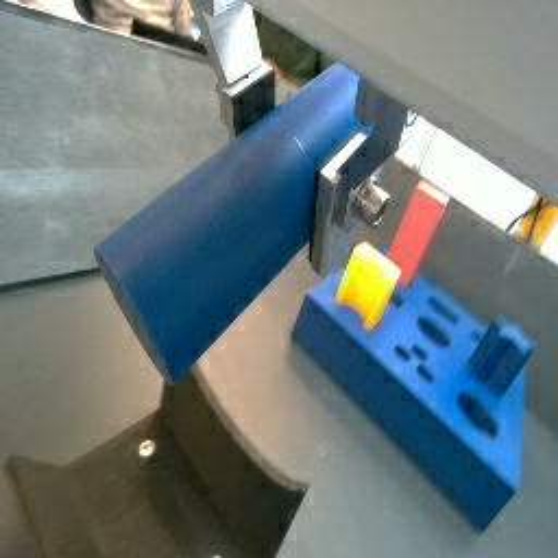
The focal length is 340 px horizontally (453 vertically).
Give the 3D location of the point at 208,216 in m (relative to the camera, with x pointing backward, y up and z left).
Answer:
(-0.109, 0.015, 0.021)

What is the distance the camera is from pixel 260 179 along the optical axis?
0.380ft

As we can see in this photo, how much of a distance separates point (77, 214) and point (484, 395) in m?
0.447

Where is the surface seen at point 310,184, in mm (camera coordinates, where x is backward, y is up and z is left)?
(-125, 26, -14)

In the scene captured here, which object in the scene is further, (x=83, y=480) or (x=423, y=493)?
(x=423, y=493)

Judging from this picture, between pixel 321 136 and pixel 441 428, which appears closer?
pixel 321 136

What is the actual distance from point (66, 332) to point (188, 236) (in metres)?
0.244

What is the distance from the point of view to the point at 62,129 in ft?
1.134

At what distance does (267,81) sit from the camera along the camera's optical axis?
0.468ft

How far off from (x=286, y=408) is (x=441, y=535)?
153mm

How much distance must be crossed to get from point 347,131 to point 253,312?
0.284 m

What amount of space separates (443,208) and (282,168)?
0.380 m

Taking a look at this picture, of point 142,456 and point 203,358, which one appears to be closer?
point 142,456

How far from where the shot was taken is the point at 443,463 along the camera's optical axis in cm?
31.2

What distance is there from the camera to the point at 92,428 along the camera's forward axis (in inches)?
9.62

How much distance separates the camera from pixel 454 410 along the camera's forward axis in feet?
1.054

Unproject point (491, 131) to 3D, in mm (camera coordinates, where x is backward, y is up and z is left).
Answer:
(-62, 20, -40)

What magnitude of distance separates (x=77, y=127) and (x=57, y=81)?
38 mm

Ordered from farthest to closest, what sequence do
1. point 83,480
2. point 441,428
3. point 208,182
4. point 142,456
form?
point 441,428 > point 142,456 > point 83,480 > point 208,182

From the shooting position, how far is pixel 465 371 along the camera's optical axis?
0.378 meters

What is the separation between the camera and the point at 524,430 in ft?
1.427

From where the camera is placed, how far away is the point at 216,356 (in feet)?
1.105

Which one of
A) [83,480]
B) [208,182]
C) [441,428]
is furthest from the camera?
[441,428]
